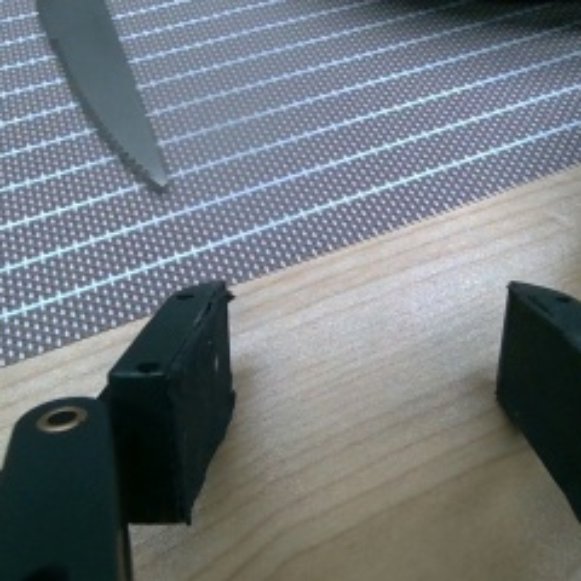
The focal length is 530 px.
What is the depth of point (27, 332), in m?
0.112
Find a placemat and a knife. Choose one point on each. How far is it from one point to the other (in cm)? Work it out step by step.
Placemat: at (352, 114), depth ≈ 14.7 cm
Knife: at (90, 76), depth ≈ 15.3 cm
Gap across the image ≈ 7.7 cm
Depth gap = 15.3 - 14.7 = 0.6 cm
Distance = √(gap across the image² + depth gap²) = √(7.7² + 0.6²) = 7.7 cm
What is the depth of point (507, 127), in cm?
14.5
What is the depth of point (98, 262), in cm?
12.2
